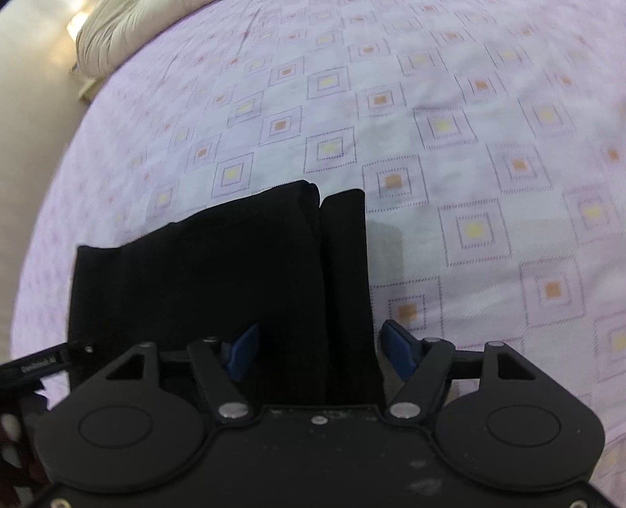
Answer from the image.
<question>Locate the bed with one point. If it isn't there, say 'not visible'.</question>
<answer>(470, 156)</answer>
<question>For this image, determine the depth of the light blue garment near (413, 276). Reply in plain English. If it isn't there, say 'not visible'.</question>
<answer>not visible</answer>
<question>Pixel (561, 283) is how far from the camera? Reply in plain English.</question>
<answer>Somewhere near 10.4 centimetres.</answer>
